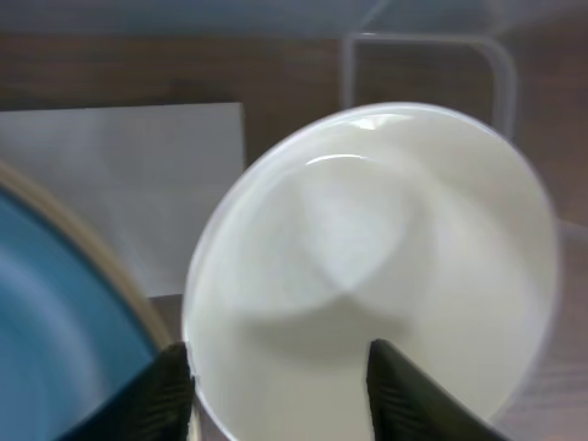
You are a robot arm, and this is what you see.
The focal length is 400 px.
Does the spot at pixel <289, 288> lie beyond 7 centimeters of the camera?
yes
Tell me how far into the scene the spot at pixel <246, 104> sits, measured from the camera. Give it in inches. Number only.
5.9
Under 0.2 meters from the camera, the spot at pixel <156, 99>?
yes
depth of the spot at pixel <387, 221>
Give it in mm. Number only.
164
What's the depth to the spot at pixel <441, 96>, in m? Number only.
0.170
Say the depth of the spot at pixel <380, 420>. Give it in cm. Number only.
8.4
